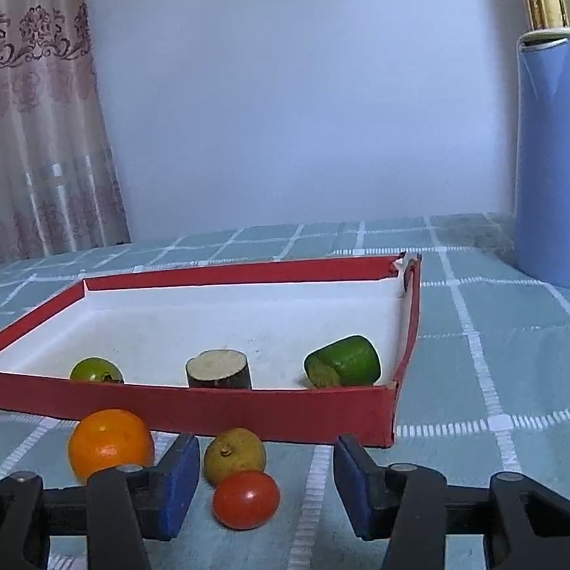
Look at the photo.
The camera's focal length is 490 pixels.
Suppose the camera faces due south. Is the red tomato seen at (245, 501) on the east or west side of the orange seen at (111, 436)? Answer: west
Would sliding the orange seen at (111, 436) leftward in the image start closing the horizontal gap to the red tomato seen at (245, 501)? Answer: no
